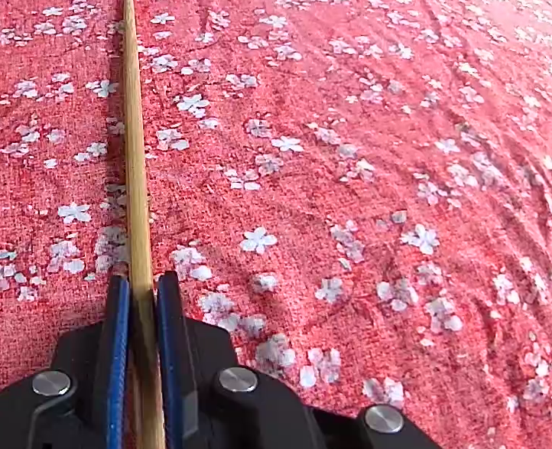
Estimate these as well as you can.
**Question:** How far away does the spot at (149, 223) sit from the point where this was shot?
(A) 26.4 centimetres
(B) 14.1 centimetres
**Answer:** B

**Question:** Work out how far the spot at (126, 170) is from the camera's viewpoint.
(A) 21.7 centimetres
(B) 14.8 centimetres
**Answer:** B

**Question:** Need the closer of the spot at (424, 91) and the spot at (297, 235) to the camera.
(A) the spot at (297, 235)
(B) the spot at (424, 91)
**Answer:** A

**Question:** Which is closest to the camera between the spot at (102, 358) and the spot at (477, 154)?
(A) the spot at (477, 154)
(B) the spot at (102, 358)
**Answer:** B

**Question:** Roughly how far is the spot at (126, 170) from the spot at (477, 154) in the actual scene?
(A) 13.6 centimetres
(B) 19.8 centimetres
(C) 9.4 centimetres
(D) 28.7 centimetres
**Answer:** A

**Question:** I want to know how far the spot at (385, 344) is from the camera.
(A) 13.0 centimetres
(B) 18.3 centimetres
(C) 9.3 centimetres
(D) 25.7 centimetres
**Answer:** A

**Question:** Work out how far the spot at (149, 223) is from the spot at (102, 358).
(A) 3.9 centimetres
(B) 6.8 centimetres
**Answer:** B

